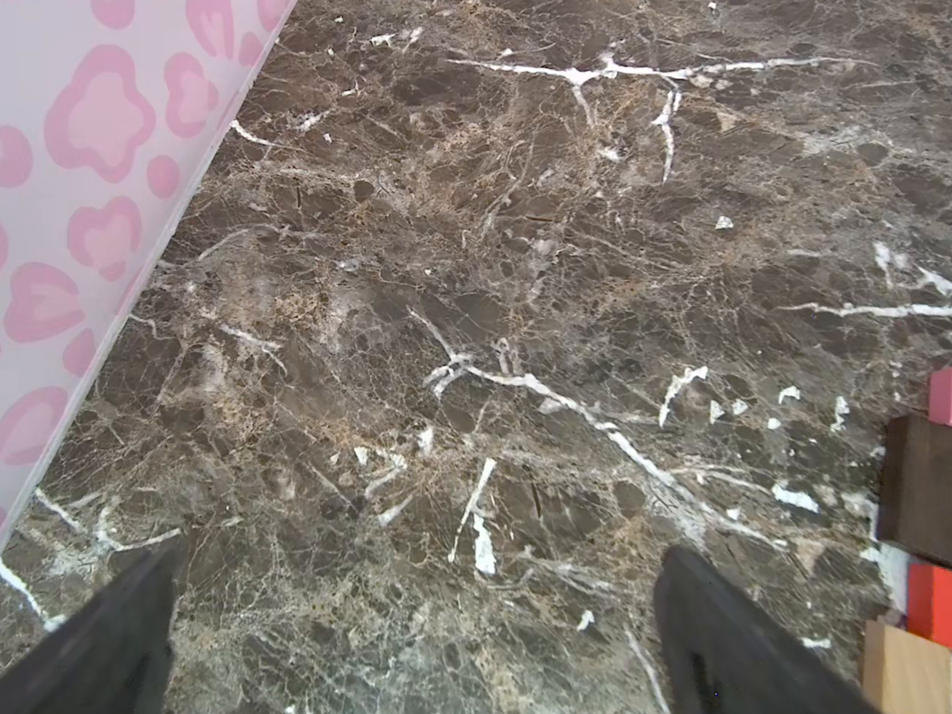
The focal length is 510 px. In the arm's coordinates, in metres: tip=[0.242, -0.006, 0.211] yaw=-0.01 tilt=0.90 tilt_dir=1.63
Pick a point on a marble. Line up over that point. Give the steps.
Marble: pixel (654, 169)
Going straight down, the gripper lands at: (449, 551)
Error right in the picture ≈ 0.146 m
Error up in the picture ≈ 0.216 m
Picture right, in the arm's axes = (cos(yaw), sin(yaw)) = (cos(-0.01), sin(-0.01)) = (1.000, -0.010)
Picture up, in the arm's axes = (-sin(yaw), cos(yaw)) = (0.010, 1.000)
Move = error right * picture right + error up * picture up = 0.146 * (1.000, -0.010) + 0.216 * (0.010, 1.000) = (0.148, 0.215) m
Target = tip + move = (0.242, -0.006) + (0.148, 0.215) = (0.390, 0.209) m
Distance to move = sqrt(0.148^2 + 0.215^2) = 0.261 m
Lined up already (within 0.02 m)? 0.261 >= 0.02, so no
